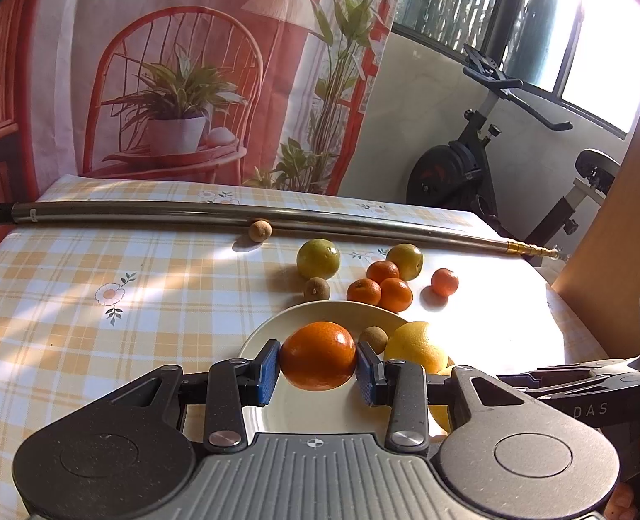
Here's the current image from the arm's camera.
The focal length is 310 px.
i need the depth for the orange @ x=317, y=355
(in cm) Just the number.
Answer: 12.7
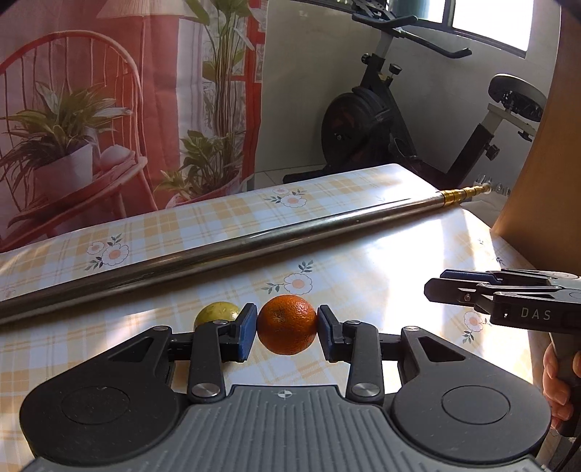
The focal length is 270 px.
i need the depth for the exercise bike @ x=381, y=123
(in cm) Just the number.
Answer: 99.7
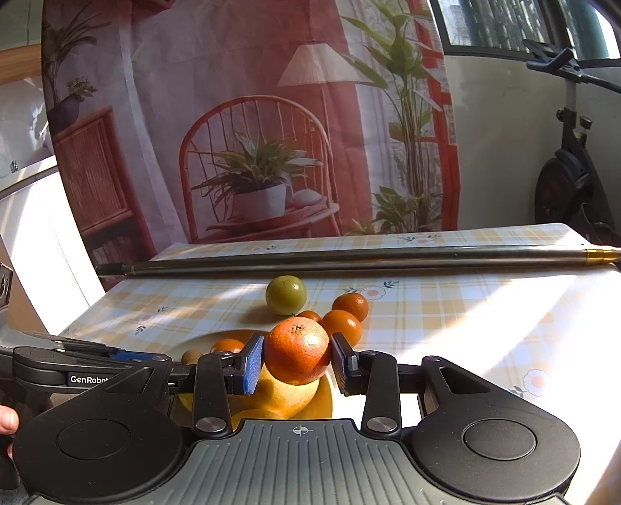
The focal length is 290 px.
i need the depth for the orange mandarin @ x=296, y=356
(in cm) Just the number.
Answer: 12.3
